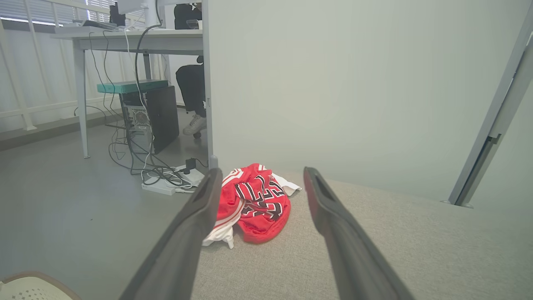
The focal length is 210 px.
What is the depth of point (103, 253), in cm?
75.2
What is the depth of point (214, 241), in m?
0.335
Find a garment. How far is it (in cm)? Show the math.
Position in the image: (189, 74)
Opposite edges: (189, 65), (191, 110)
Size in pixels = √((191 - 189)² + (110 - 65)²) = 45 px
True size ≈ 36.2 cm
Depth = focal length · true size / size in pixels = 210 · 36.2 / 45 = 168.9 cm
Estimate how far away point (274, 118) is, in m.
0.818
